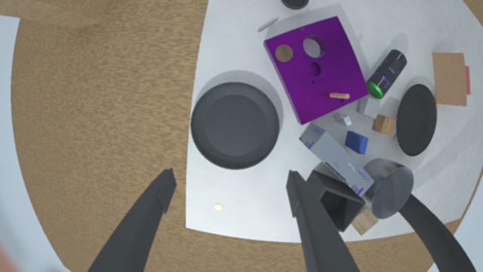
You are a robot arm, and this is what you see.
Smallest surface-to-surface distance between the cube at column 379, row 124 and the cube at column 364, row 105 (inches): 0.9 inches
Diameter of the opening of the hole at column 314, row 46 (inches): 1.9 inches
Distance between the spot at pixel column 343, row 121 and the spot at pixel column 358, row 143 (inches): 2.3 inches
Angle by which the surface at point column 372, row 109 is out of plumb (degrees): 90°
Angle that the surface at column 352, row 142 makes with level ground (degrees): 90°
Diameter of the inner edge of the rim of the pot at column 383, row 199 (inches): 5.5 inches
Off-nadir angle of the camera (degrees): 14°
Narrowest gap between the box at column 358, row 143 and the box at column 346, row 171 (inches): 0.6 inches
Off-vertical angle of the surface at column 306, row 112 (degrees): 90°
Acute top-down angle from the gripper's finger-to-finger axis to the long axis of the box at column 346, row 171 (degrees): 38°
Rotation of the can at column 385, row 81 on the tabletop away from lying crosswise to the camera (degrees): 47°
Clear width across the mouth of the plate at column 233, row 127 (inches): 7.1 inches
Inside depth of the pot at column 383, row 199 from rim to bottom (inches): 3.6 inches
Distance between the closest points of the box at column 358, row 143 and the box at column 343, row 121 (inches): 1.3 inches
